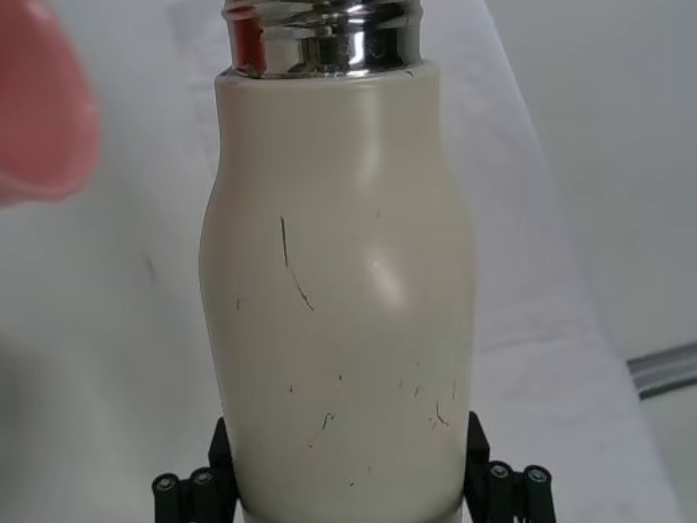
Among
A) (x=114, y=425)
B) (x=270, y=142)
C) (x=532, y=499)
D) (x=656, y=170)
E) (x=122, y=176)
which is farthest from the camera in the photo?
(x=656, y=170)

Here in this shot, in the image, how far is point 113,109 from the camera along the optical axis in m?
0.33

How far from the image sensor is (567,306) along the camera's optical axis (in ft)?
1.59

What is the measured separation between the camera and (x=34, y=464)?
18.8 cm

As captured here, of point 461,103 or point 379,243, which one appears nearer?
point 379,243

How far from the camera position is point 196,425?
12.17 inches

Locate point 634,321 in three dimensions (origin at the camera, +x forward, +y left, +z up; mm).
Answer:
(633, -338, -71)

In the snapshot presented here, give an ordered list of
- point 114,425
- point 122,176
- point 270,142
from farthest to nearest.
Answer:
point 122,176 > point 114,425 > point 270,142

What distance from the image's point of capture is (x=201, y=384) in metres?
0.33

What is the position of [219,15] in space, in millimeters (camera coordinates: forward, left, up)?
(559, 139, 265)

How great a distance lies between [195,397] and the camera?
320 mm

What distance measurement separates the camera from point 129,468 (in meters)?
0.24

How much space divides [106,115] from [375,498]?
284 mm

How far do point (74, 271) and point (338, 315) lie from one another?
181 mm

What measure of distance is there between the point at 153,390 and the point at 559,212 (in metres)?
0.39

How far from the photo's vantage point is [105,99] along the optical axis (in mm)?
325

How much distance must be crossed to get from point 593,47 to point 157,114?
518 mm

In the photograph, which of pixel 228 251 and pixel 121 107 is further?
pixel 121 107

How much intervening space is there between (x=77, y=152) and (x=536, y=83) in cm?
62.3

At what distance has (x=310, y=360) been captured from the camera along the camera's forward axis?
4.71 inches

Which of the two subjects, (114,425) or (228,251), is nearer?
(228,251)

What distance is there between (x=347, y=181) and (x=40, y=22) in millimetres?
97

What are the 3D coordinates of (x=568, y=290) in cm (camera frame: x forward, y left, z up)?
(48.7, -20.1, -2.6)
